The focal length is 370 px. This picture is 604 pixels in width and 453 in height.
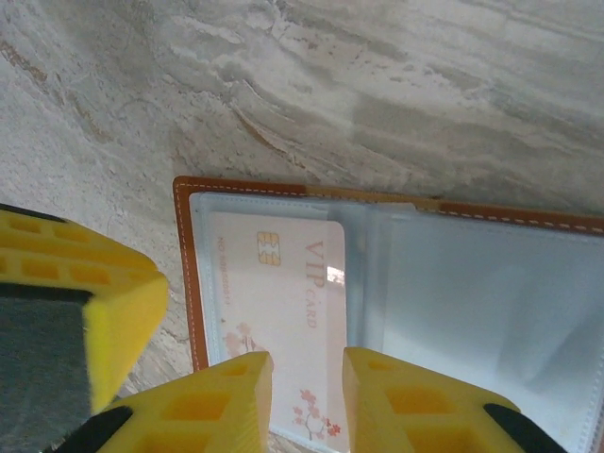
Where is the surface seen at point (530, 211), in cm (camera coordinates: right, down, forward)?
(5.7, -0.4, 9.1)

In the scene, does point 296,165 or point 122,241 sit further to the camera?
point 122,241

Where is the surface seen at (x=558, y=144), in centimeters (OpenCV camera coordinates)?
(6.0, -1.9, 8.6)

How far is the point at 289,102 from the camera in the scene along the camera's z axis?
11.8 cm

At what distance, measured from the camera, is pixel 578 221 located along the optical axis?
8.7 centimetres

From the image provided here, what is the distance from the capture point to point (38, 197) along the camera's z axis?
220mm

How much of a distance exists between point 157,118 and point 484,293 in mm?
136

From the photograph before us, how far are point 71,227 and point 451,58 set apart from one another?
12.8 cm

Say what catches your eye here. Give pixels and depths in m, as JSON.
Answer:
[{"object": "whitish-pink VIP card", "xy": [284, 302], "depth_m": 0.132}]

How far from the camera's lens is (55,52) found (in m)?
0.174

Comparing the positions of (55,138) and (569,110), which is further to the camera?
(55,138)

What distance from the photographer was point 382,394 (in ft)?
0.222

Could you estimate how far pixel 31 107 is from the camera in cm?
19.8

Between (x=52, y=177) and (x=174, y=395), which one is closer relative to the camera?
(x=174, y=395)

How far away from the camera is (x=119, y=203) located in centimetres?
18.0

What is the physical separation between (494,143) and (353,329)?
70mm

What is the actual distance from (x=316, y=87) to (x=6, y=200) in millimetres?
244

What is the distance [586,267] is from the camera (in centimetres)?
8.7
